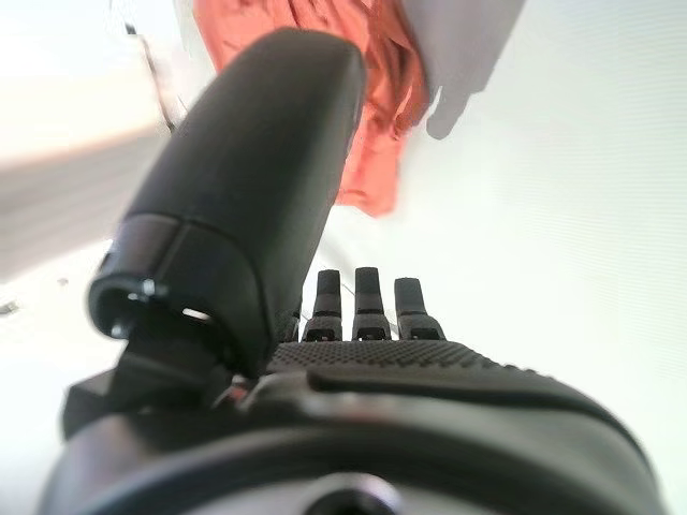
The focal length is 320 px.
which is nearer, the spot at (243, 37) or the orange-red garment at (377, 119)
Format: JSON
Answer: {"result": "orange-red garment at (377, 119)"}
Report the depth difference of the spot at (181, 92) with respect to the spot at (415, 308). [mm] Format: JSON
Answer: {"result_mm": 506}
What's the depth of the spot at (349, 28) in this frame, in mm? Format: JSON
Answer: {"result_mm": 276}
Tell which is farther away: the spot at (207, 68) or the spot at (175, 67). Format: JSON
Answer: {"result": "spot at (175, 67)"}
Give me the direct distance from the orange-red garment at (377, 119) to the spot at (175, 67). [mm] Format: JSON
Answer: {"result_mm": 499}
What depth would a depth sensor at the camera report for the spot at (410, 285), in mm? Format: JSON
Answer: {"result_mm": 149}
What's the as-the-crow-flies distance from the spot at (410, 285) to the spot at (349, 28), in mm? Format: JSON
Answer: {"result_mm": 241}
